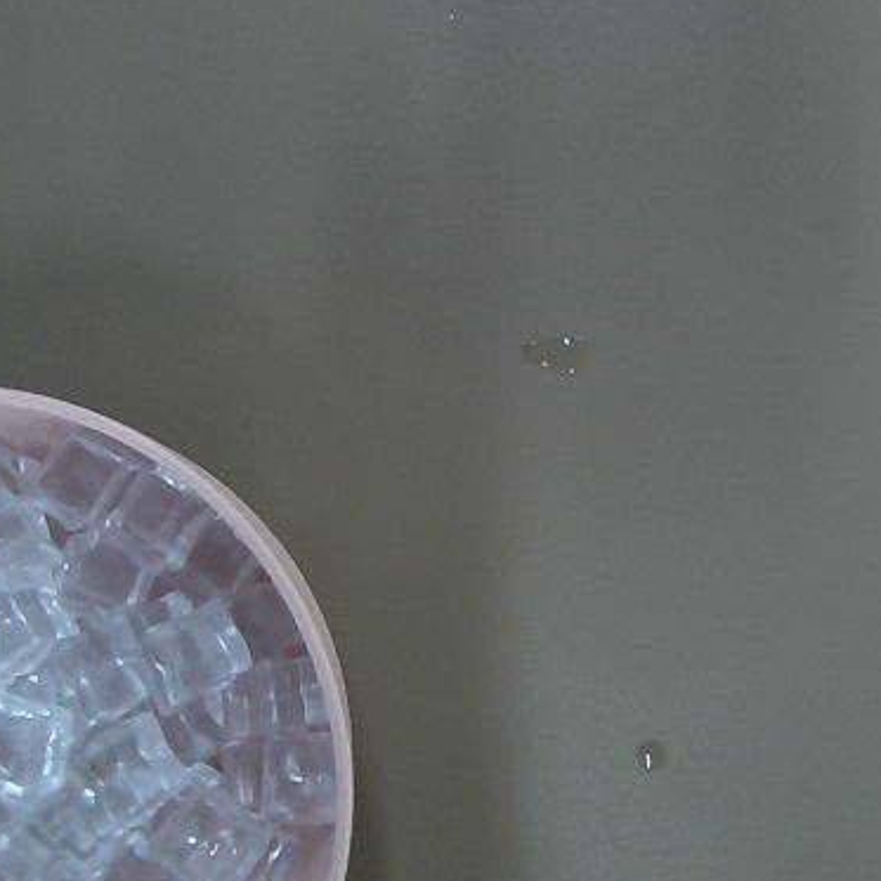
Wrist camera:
Edge to edge, how wide is the ice seen at (199, 653)?

2.6 centimeters

